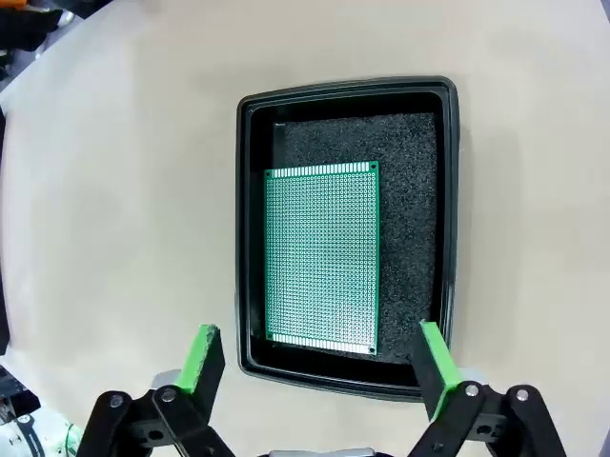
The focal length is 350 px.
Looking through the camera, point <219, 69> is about 25.7 centimeters away.
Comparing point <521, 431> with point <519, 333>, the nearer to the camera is point <521, 431>.
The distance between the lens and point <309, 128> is 22.2 centimeters.
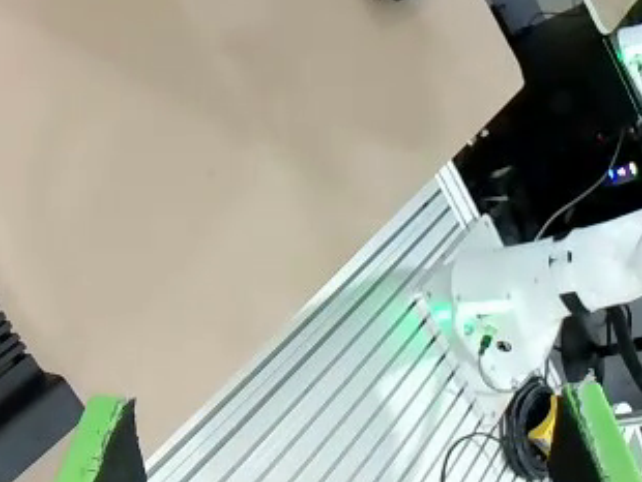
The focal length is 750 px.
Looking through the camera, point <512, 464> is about 108.1 centimeters away.
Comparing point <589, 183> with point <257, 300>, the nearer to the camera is point <257, 300>.
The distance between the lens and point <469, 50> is 97.2 centimeters.
